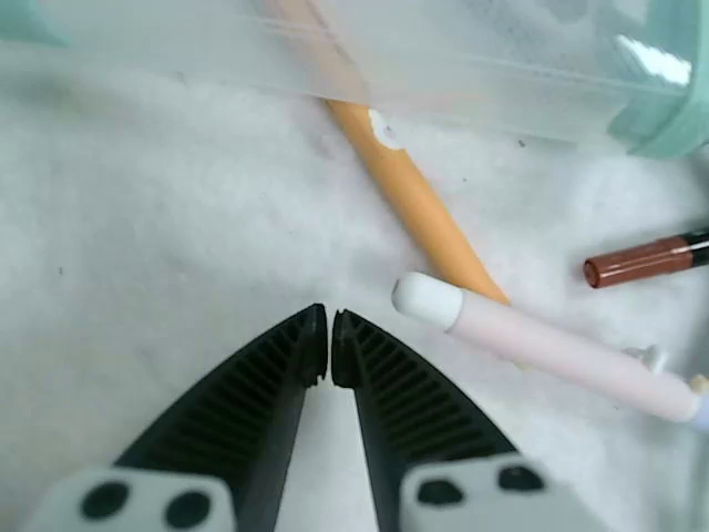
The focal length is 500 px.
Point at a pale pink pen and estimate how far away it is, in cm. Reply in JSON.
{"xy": [469, 316], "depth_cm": 14.3}
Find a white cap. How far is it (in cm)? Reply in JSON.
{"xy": [424, 298], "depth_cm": 14.0}
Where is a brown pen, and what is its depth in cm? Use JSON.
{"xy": [682, 252], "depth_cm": 15.4}
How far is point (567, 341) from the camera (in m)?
0.145
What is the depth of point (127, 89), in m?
0.162
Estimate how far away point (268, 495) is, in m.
0.095
